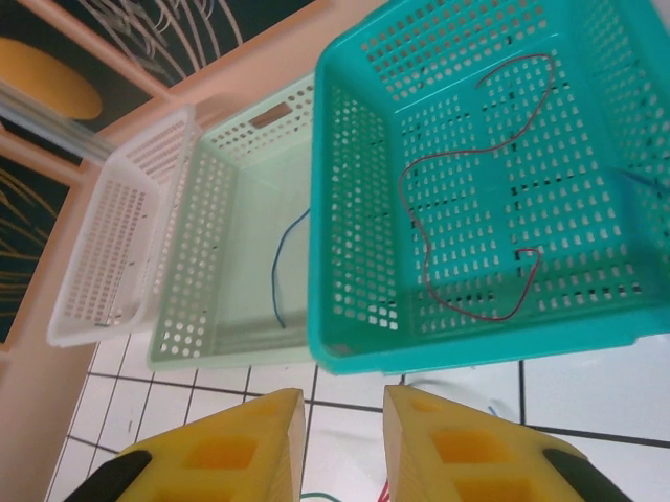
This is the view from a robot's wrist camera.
<question>Find out if point 642,82 is farther than 0.1 m from the camera
A. Yes B. No</question>
<answer>A. Yes</answer>
<question>Could you check which is nearer to the camera, point 504,129 or point 228,263?
A. point 504,129 B. point 228,263</question>
<answer>A. point 504,129</answer>
<question>Which of point 628,460 or point 428,229 is the shorter distance from the camera?
A. point 628,460 B. point 428,229</question>
<answer>A. point 628,460</answer>
<question>what is distance of point 619,110 to the camera
A. 0.30 m B. 0.64 m</question>
<answer>A. 0.30 m</answer>
<question>distance point 619,110 and point 642,82
A. 0.26 m B. 0.15 m C. 0.09 m D. 0.05 m</question>
<answer>D. 0.05 m</answer>
